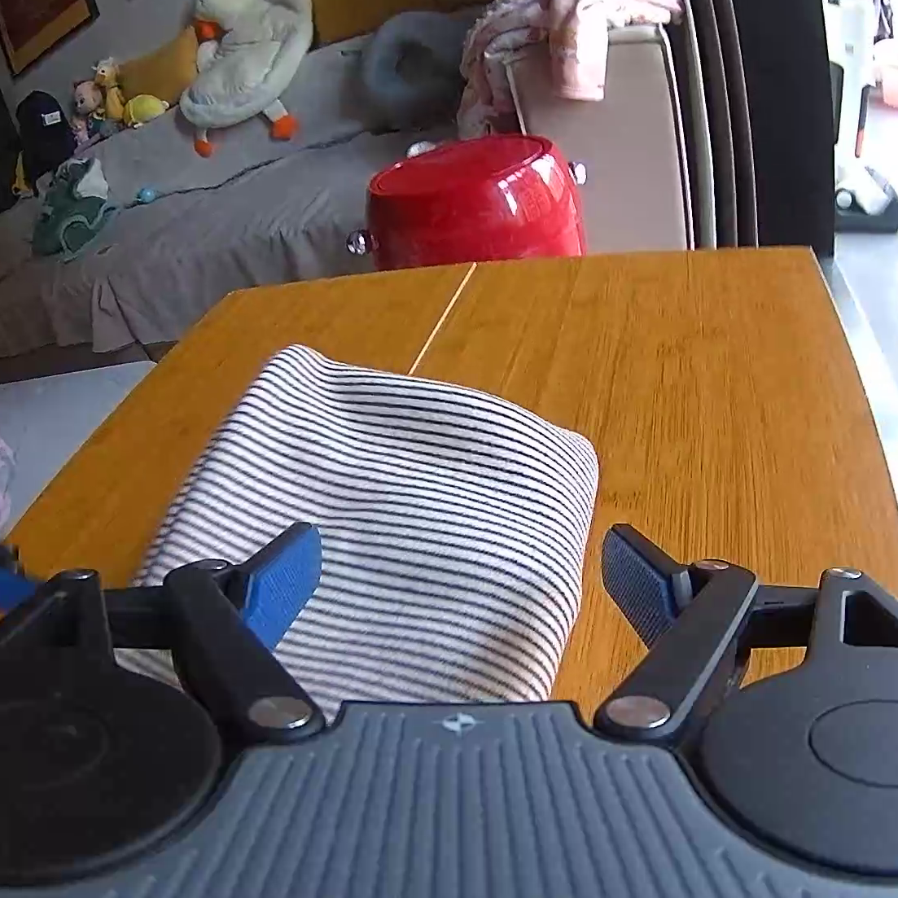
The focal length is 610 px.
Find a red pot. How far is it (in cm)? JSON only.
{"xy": [477, 206], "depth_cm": 61.5}
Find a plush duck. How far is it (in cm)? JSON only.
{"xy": [241, 50], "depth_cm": 152.2}
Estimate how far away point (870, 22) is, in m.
1.144
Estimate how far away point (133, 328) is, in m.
1.358
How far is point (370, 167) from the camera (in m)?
1.173
